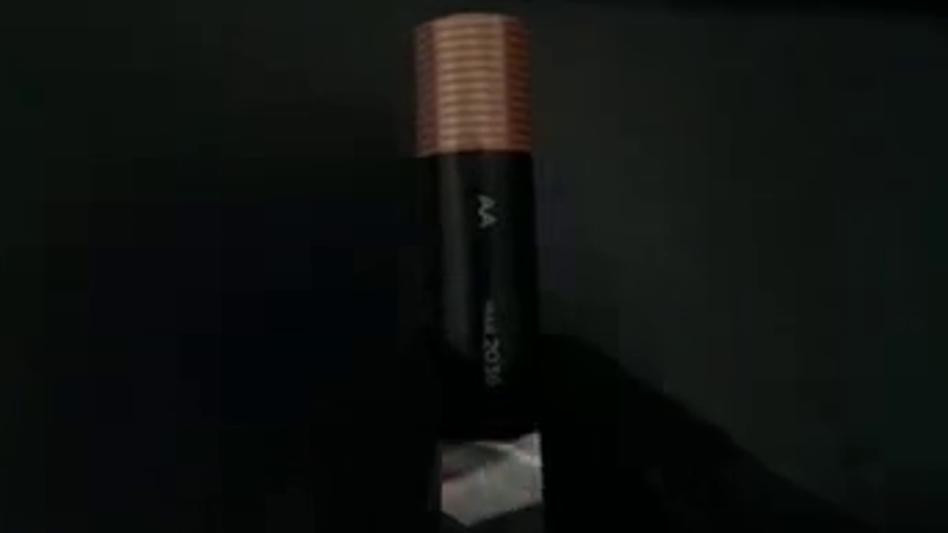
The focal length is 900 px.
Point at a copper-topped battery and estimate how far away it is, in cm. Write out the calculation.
Position in the image: (474, 89)
Edges: (470, 14), (475, 149)
Size in pixels = √((475 − 470)² + (149 − 14)²) = 135 px
Physical size ≈ 1.6 cm
Depth = focal length × physical size / size in pixels = 900 × 1.6 / 135 = 10.7 cm
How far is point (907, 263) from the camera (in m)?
0.164
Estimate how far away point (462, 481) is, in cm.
14.9
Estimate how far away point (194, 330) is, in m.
0.153
